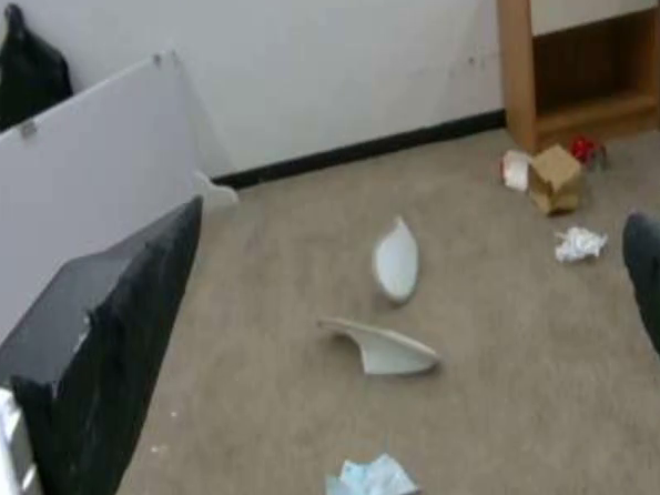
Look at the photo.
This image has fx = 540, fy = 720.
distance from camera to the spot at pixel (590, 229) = 1.193 m
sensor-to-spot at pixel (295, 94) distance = 1.876 m
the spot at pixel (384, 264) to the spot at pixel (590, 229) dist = 0.488 m
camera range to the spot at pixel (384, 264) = 1.121 m
